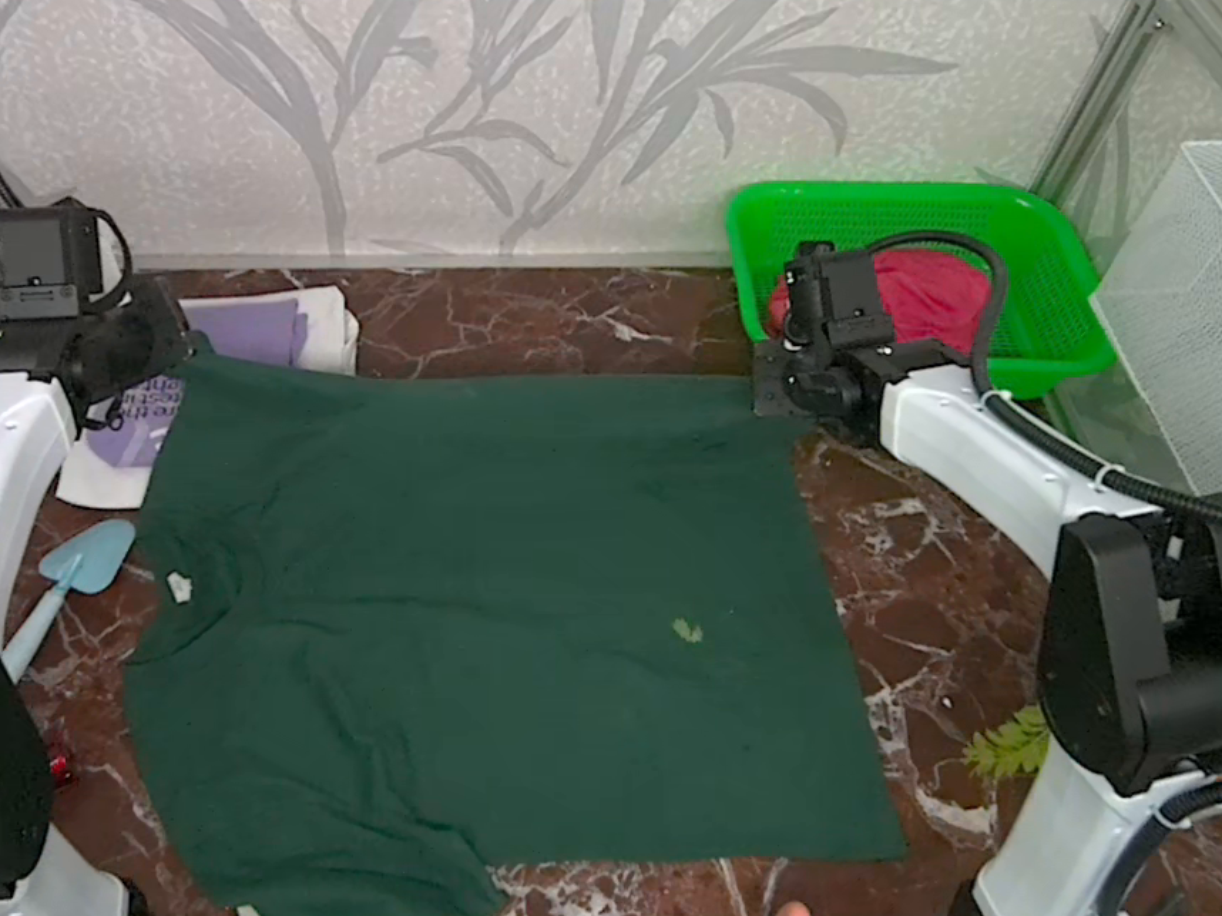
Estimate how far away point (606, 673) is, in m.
0.911
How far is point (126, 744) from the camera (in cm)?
87.9
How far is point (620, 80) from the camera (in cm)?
110.3
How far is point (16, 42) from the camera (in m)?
1.057
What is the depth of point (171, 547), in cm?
99.4
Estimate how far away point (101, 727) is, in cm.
89.1
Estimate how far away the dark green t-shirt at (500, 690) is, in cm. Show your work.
Endpoints: (153, 783), (846, 598)
Real size ≈ 63.0 cm
Size in pixels = √((846 − 153)² + (783 − 598)²) = 717 px
Focal length ≈ 1050 px
Depth = focal length × real size ÷ size in pixels = 1050 × 63.0 ÷ 717 = 92.3 cm
